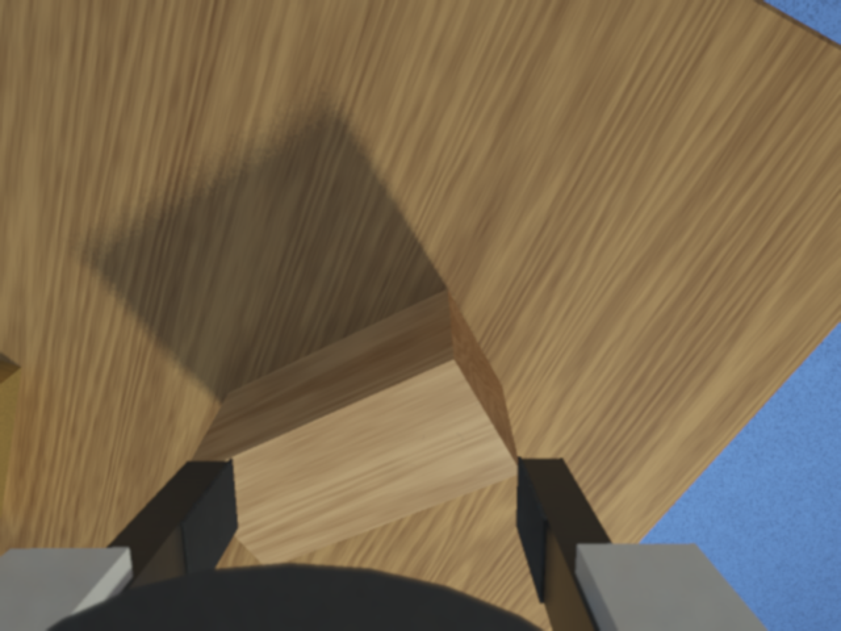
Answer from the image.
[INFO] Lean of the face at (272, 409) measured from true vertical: 0°
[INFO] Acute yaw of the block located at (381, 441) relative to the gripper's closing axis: 28°
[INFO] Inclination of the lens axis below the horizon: 63°
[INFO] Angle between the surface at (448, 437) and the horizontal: 0°
